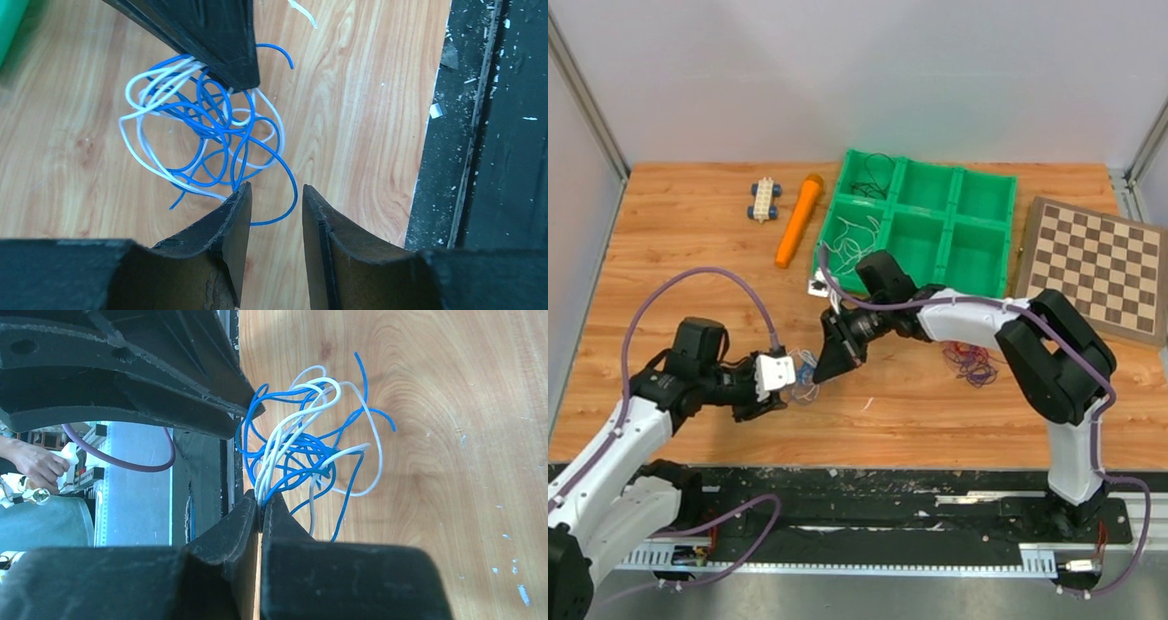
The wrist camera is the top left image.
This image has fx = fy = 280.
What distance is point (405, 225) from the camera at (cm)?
Close to 20.7 centimetres.

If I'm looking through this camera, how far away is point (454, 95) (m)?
0.223 metres, roughly.

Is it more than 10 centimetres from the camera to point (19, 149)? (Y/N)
Y

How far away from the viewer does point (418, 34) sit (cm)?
I'd estimate 21.2 centimetres.

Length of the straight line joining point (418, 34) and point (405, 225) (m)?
That's roughly 0.146 metres.

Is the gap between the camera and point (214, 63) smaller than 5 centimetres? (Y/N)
N

